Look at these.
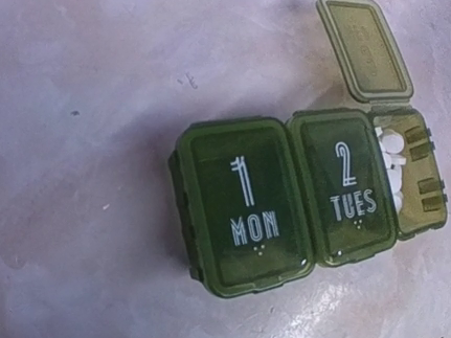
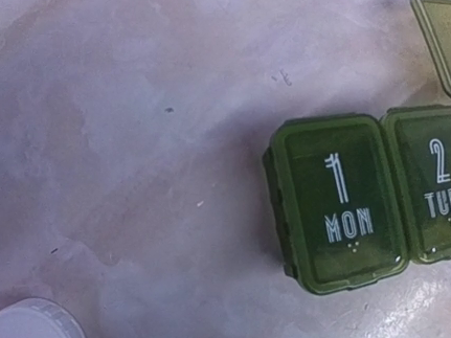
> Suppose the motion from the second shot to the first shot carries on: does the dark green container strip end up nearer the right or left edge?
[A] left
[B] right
A
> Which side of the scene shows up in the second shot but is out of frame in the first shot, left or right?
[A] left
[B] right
A
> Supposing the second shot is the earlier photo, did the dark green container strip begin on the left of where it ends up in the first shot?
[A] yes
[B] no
B
